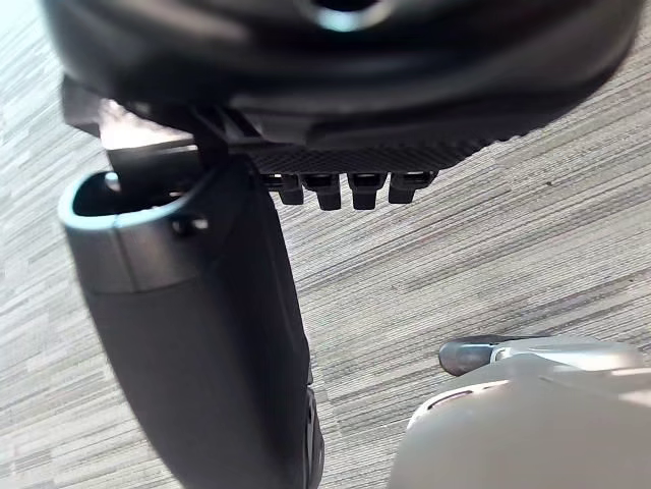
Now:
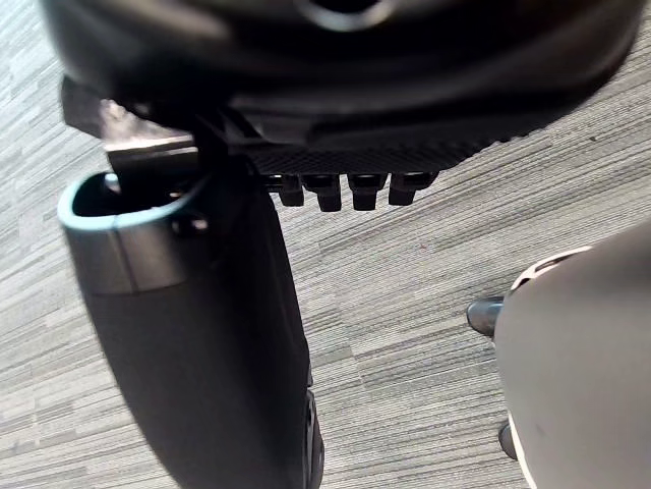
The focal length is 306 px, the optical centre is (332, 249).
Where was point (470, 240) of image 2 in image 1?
[438, 282]
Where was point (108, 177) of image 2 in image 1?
on the gripper
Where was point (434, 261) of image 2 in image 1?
[405, 302]
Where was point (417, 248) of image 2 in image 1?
[388, 289]
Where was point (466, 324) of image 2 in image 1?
[437, 366]
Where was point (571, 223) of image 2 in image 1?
[531, 264]
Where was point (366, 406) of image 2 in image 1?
[343, 453]
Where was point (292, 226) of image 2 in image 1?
hidden
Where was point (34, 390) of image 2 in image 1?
[14, 436]
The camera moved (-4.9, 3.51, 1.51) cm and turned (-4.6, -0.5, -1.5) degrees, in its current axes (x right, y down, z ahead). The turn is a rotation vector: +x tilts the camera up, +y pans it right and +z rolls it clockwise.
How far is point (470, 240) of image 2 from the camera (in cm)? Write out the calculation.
In image 1: (438, 282)
Lens distortion: small
Without the rotation = (438, 282) rotated by (4.6, 0.5, 1.5) degrees = (440, 260)
Shift in x = 440 - 470 = -30 px
Pixels from centre = 440 - 332 = 108 px
Depth = (focal length * move right - pixels from centre * move ahead) / shift = (306 * (-4.9) - 108 * 1.51) / (-30) = (-1499.4 - 163.08) / (-30) = -1662.48 / (-30) = 55.4 cm
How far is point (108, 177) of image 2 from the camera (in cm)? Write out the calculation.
In image 1: it moves with the camera, so can't triangulate
Depth ~ 5.0 cm
